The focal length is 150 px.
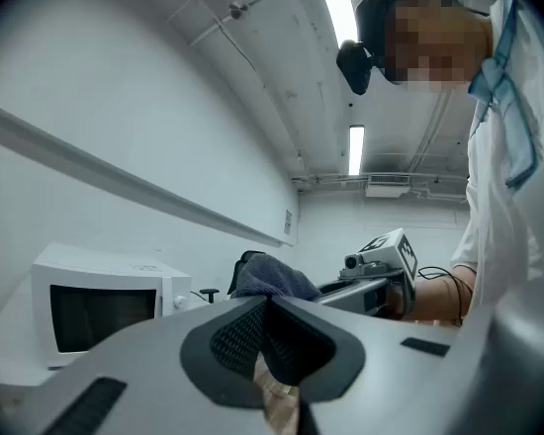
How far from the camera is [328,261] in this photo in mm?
3529

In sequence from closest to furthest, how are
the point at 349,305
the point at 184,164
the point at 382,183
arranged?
the point at 349,305 → the point at 184,164 → the point at 382,183

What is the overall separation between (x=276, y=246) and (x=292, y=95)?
277.7 centimetres

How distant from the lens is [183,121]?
3.778ft

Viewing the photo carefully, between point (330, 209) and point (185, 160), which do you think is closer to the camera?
point (185, 160)

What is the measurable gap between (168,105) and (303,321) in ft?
5.541

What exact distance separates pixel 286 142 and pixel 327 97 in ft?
3.503

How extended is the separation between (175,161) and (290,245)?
124.56 inches

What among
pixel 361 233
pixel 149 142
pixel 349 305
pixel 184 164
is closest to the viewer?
pixel 349 305

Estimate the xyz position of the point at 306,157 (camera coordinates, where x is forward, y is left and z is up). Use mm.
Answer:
(3115, -746, 1314)

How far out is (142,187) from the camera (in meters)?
0.996

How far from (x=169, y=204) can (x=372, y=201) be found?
4298mm

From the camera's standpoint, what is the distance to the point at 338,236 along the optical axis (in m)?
3.620

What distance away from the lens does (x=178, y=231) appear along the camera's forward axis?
1.297 meters

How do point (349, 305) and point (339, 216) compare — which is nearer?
point (349, 305)

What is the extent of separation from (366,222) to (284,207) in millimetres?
2172

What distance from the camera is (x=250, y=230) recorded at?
237.5 centimetres

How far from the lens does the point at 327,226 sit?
3.784 meters

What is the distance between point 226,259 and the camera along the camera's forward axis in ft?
6.130

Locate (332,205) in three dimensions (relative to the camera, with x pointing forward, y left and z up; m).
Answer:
(3.893, -1.652, 0.346)

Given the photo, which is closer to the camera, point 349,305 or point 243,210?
point 349,305

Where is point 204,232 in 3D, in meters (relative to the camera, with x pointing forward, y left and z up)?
(1.576, 0.763, -0.169)

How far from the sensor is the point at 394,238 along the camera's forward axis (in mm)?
171
